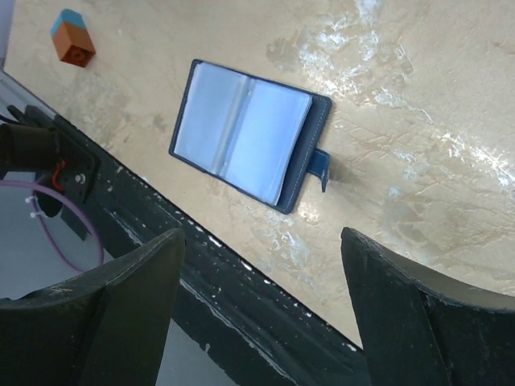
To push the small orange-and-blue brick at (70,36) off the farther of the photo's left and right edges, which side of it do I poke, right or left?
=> left
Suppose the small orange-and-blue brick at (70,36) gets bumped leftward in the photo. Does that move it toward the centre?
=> no
